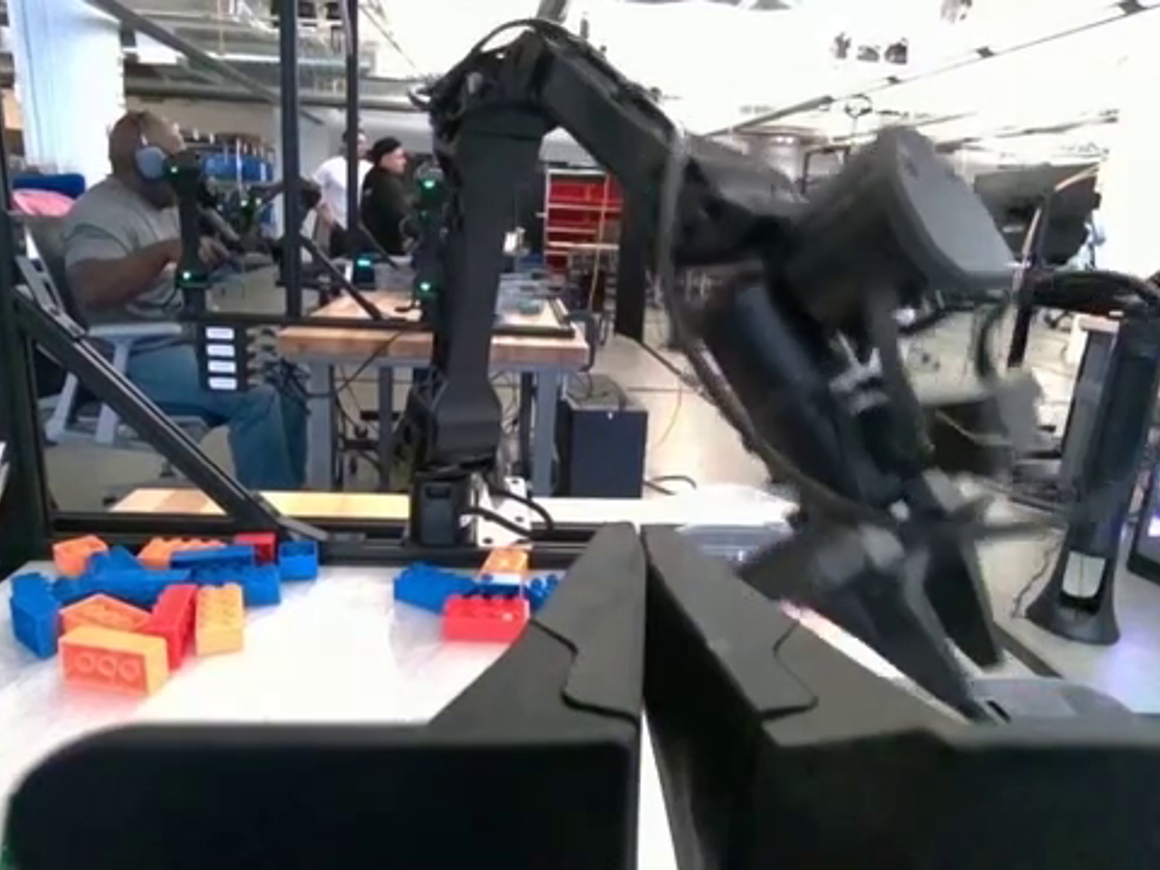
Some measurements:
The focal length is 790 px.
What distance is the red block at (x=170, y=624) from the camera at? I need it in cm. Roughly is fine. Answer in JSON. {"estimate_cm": 54}
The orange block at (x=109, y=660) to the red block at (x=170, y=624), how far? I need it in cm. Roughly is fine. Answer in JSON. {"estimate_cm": 4}
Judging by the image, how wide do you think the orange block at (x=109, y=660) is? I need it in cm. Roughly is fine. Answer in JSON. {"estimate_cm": 4}
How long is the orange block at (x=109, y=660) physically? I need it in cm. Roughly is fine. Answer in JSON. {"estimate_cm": 7}
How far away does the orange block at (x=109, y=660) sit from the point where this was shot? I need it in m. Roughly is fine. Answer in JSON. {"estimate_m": 0.50}
